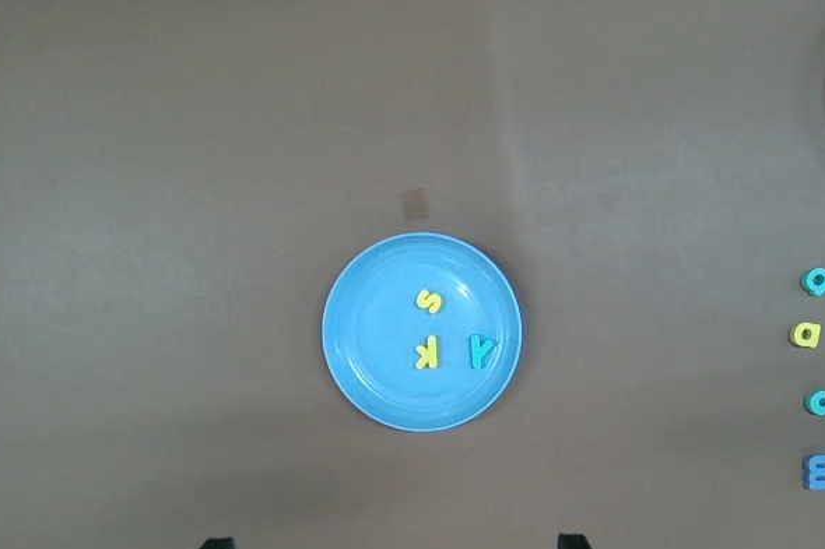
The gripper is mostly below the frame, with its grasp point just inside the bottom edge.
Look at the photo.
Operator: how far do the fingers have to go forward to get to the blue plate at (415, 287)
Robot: 39.7cm
